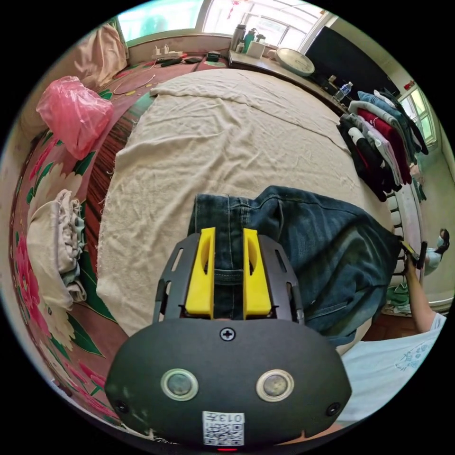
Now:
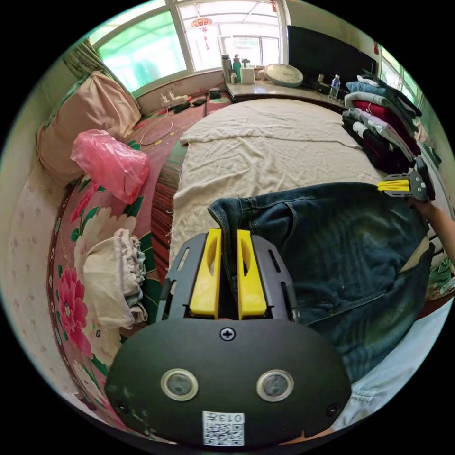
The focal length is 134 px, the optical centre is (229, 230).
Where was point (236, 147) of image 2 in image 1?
[212, 107]
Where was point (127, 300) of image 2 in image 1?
[64, 277]
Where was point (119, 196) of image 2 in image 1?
[71, 150]
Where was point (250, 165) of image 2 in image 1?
[222, 130]
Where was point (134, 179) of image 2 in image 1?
[90, 131]
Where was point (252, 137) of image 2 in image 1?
[235, 102]
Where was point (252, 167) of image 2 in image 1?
[223, 133]
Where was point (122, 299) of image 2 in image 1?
[57, 277]
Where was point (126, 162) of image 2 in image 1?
[85, 111]
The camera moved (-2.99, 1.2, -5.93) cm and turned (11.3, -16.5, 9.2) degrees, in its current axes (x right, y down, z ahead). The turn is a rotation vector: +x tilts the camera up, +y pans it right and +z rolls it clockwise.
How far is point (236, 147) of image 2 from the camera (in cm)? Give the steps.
In image 1: (212, 107)
Lens distortion: too large to triangulate
Estimated depth ≈ 37.9 cm
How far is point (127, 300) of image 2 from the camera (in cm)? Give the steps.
In image 1: (64, 277)
Lens distortion: too large to triangulate
Estimated depth ≈ 26.3 cm
